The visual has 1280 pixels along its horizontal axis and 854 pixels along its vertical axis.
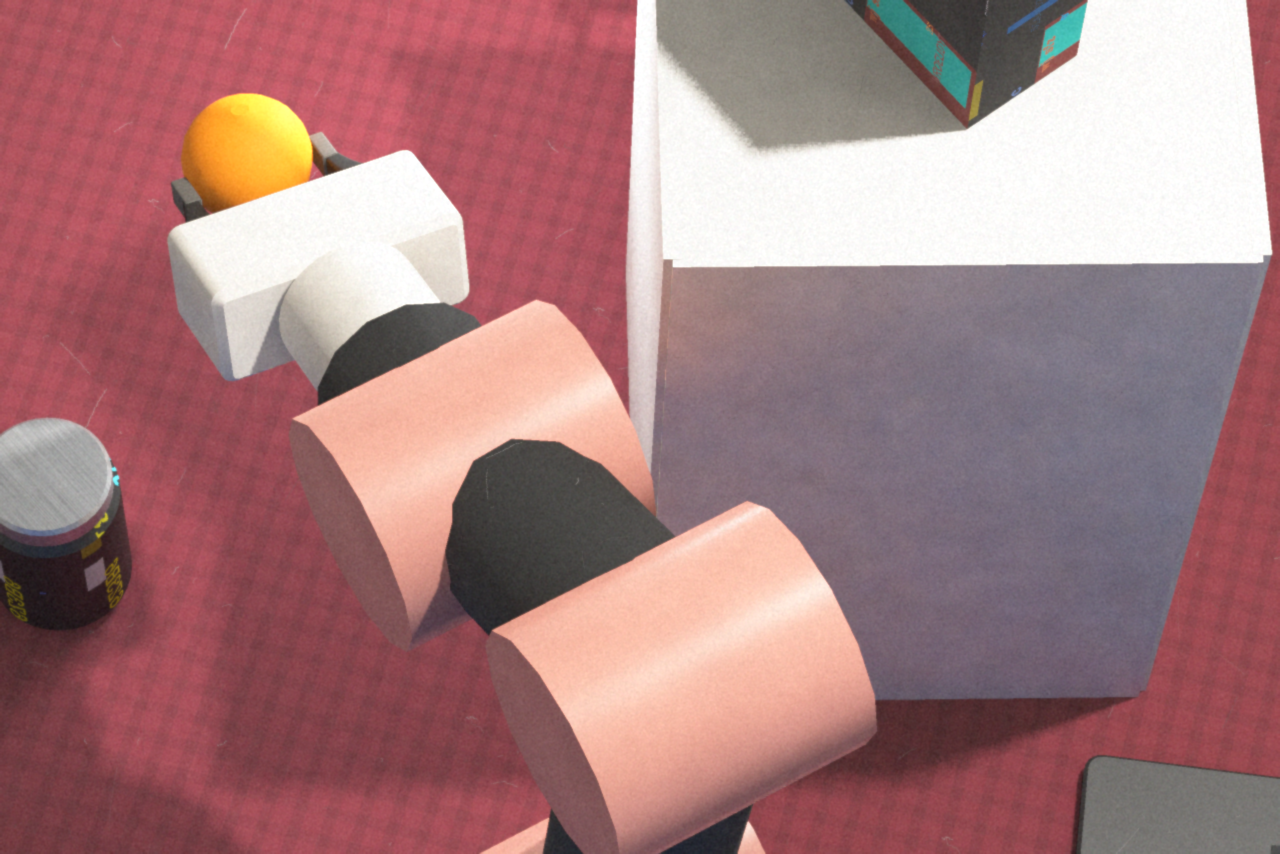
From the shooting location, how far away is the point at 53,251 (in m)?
2.433

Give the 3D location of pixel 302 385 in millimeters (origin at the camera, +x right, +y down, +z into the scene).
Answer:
(-175, -22, 2398)

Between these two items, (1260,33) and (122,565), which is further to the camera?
(1260,33)

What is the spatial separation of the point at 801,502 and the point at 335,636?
0.312 metres

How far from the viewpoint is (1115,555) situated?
2.185 metres

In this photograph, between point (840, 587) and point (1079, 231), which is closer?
point (1079, 231)

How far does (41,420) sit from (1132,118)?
1.947ft

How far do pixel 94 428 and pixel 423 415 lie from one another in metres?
0.527

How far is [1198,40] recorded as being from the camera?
1.997 m

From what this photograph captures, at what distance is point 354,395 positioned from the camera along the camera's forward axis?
75.54 inches

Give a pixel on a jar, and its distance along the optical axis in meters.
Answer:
(60,526), 2.236 meters

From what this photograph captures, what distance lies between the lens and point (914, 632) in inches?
88.74

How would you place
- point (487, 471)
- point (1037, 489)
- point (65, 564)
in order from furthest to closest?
1. point (65, 564)
2. point (1037, 489)
3. point (487, 471)

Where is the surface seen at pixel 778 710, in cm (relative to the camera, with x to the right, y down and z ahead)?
(5.4, 11.0, 178.8)

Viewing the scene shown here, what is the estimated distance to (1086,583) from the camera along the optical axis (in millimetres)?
2211

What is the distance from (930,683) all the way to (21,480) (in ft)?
1.513

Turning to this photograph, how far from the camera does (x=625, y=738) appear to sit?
1.768 m

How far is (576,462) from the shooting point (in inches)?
74.18
